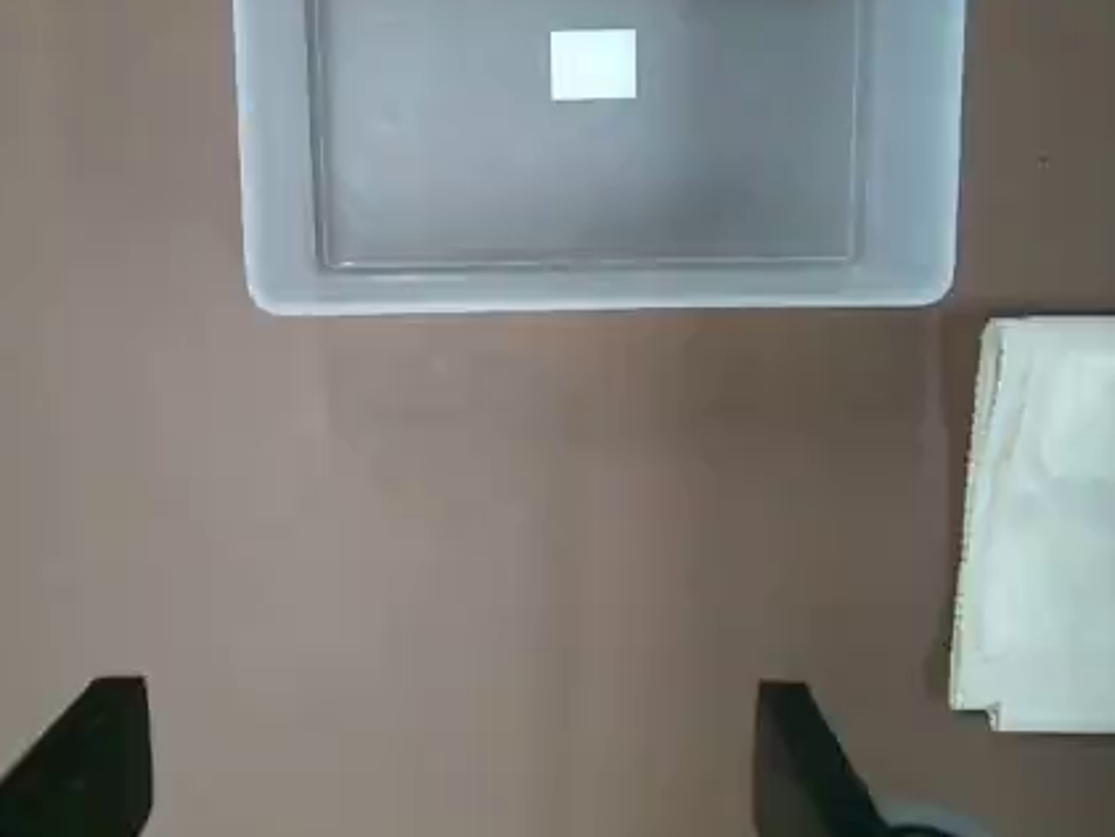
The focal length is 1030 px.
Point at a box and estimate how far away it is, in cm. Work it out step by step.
Location: (274, 33)
Edges: (235, 35), (966, 22)
Size in pixels = √((966 - 235)² + (35 - 22)²) = 731 px
True size ≈ 32.5 cm
Depth = focal length × true size / size in pixels = 1030 × 32.5 / 731 = 45.8 cm
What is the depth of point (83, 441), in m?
0.585
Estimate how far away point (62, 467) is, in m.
0.588
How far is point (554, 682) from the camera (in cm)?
60.1
